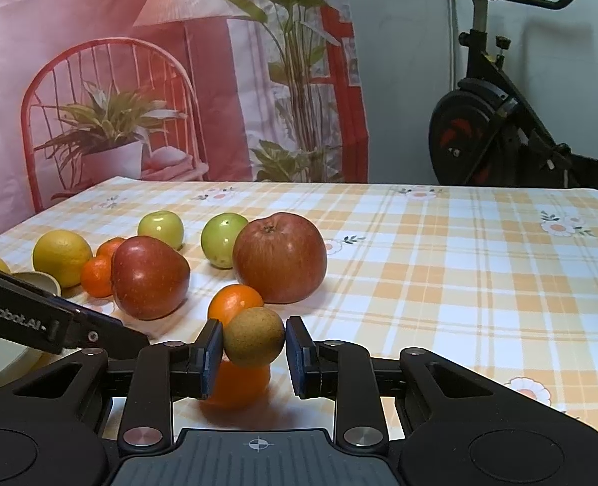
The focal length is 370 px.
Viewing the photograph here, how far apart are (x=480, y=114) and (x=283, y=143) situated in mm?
702

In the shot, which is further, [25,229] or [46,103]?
[46,103]

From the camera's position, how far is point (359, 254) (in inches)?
12.51

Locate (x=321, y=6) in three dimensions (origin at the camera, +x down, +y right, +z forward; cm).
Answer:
(-64.4, 7.8, 87.9)

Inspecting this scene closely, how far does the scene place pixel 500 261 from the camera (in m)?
0.275

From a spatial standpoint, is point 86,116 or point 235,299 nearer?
point 235,299

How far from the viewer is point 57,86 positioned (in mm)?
619

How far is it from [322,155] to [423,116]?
0.718 m

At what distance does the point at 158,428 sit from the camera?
5.9 cm

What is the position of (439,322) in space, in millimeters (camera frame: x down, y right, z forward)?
(50, 90, 223)

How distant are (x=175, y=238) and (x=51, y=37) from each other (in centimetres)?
62.2

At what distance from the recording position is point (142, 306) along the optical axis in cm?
23.5

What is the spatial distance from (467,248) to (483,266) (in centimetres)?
3.1

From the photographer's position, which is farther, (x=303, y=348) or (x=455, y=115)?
(x=455, y=115)

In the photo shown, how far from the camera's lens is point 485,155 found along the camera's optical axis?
1171mm

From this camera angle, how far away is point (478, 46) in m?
1.036

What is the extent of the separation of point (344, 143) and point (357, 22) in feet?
2.100

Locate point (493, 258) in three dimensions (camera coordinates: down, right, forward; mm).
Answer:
(13, 163, 282)

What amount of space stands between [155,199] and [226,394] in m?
0.434

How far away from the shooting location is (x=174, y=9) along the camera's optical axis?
0.694m

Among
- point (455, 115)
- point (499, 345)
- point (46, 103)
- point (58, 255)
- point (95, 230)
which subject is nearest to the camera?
point (499, 345)

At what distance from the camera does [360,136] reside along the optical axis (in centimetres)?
107.4

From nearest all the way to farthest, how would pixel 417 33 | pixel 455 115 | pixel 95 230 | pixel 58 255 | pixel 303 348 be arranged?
1. pixel 303 348
2. pixel 58 255
3. pixel 95 230
4. pixel 455 115
5. pixel 417 33
